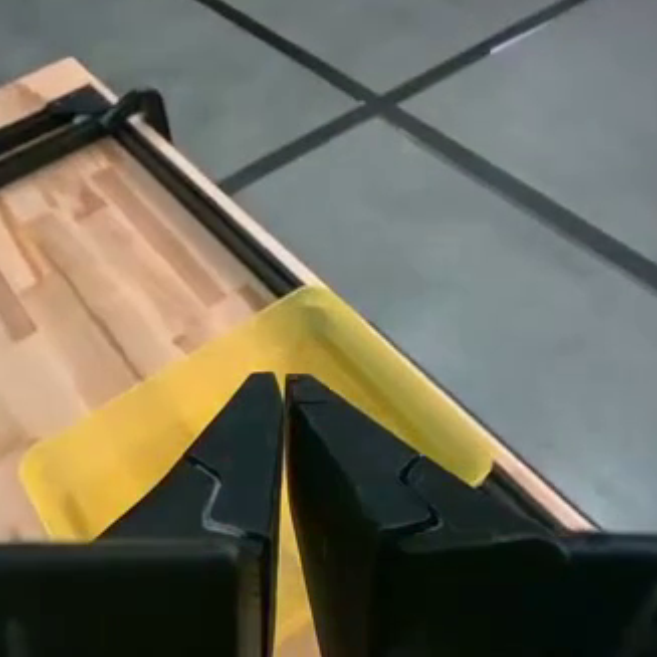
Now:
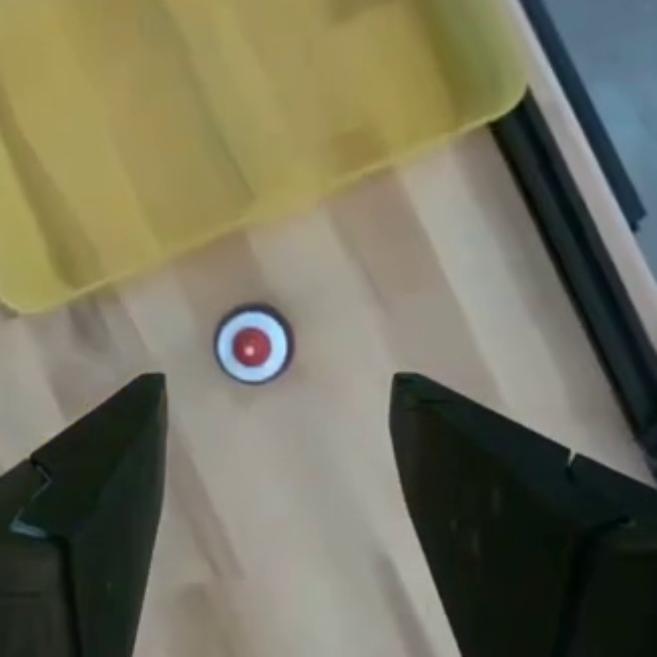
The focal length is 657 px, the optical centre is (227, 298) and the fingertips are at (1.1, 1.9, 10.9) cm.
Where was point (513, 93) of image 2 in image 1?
[484, 466]
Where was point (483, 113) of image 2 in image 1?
[470, 480]
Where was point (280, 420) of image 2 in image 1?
out of view
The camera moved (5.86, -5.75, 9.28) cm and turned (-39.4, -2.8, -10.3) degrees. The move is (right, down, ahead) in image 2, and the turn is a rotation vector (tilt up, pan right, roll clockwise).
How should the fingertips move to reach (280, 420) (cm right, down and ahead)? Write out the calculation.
Same point in image 1: out of view, so can't triangulate
Depth ≈ 35.1 cm
Right of the camera = (x - centre x) × depth / focal length = (280 - 227) × 35.1 / 657 = 2.8 cm
Down from the camera = (y - centre y) × depth / focal length = (420 - 298) × 35.1 / 657 = 6.5 cm
Offset = (right, down, depth) - fingertips = (2.8, 6.5, 35.1) - (1.1, 1.9, 10.9) = (1.7, 4.6, 24.2) cm
Is that point where the fingertips would close? no
